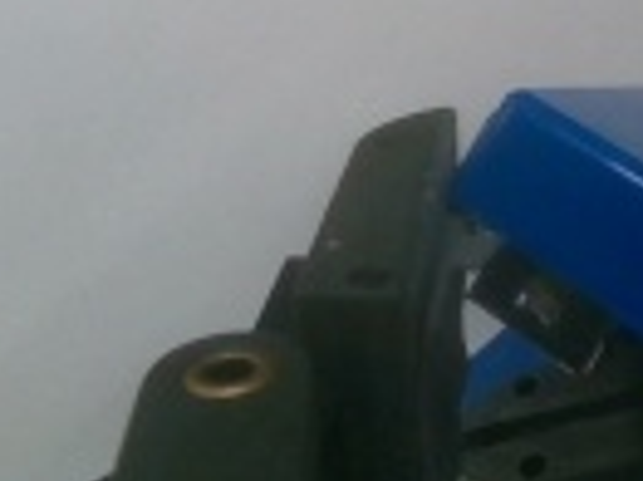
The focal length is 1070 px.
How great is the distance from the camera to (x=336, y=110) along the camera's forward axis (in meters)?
0.238

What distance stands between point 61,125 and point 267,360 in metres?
0.172

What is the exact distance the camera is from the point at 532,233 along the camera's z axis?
95 millimetres

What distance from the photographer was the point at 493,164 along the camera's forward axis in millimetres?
95

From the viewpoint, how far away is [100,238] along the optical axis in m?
0.215

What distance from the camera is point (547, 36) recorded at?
0.840 ft

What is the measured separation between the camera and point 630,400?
10.6 centimetres

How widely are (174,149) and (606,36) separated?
109 millimetres

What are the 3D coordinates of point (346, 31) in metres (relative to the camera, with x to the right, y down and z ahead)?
(0.007, -0.050, 0.255)

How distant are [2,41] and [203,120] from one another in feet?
0.165

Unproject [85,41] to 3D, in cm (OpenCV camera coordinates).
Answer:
(-5.1, -4.5, 25.0)

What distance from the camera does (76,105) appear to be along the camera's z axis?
23.7 cm

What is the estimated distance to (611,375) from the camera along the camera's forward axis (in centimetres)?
10.8

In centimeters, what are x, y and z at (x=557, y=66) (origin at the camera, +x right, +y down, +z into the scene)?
(5.7, -4.2, 25.0)

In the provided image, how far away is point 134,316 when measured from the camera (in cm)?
20.4
